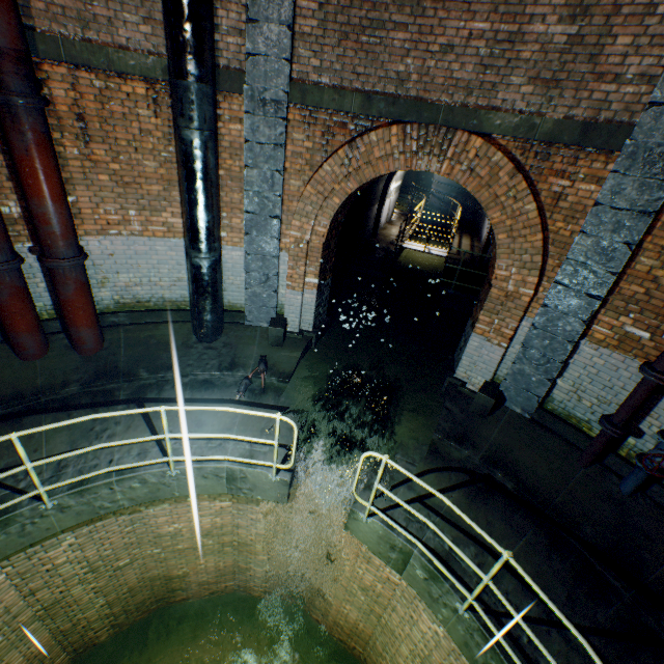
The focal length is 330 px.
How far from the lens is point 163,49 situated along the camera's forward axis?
4.91 metres

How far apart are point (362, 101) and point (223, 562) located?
910 cm

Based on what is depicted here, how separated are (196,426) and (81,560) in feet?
9.19

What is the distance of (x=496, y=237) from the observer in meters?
5.54

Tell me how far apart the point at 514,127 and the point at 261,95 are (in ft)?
12.5

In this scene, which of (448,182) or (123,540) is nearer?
(123,540)

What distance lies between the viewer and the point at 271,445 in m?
5.30

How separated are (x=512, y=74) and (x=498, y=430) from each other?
555 centimetres

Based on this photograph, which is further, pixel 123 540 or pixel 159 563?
pixel 159 563

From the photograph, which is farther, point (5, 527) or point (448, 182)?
point (448, 182)

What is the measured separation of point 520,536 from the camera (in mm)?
4582

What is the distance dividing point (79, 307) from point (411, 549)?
6.41 metres

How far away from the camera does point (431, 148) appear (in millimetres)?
5293

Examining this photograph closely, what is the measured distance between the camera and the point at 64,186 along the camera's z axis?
5.01m

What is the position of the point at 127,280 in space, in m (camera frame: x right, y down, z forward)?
(-3.99, -1.00, 6.46)

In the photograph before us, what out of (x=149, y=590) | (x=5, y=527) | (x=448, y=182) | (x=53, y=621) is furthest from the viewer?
(x=448, y=182)

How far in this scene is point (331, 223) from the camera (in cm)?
650

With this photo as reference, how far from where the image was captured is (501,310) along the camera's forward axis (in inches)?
228

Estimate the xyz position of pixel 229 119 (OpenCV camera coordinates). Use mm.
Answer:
(-1698, -3525, 5516)

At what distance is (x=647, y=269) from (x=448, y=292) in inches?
223

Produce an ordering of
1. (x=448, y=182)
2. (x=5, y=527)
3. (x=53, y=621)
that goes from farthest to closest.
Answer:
1. (x=448, y=182)
2. (x=53, y=621)
3. (x=5, y=527)

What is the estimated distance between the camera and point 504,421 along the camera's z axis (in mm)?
6066

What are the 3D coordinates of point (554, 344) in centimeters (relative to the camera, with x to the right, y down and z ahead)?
(359, 21, 536)
